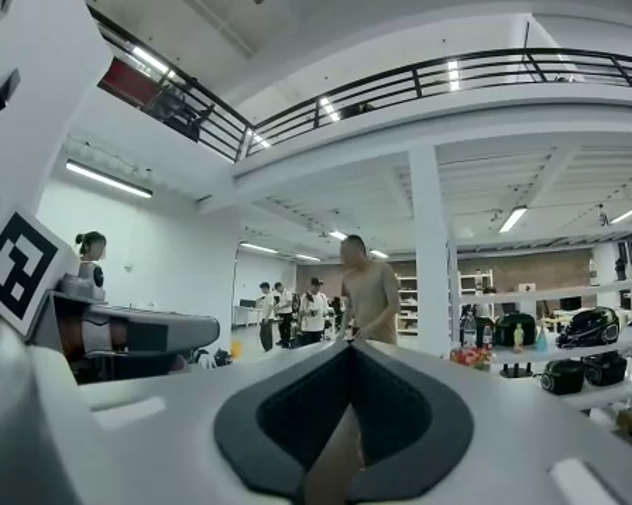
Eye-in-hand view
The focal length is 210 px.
Is pixel 222,257 set back farther from the camera than pixel 443,186?
Options: No | Yes
Answer: Yes
Tell me which of pixel 383,203 and pixel 397,171 is more distant from the lens.
Options: pixel 383,203 | pixel 397,171
Answer: pixel 383,203
Tell me which of pixel 215,296 and pixel 528,116 sits nearer to the lens.
Options: pixel 528,116 | pixel 215,296
Answer: pixel 528,116
How far is pixel 515,144 from where the picture was taken?
Options: 0.26 metres | 2.15 metres | 0.53 metres | 1.06 metres
Answer: 1.06 metres
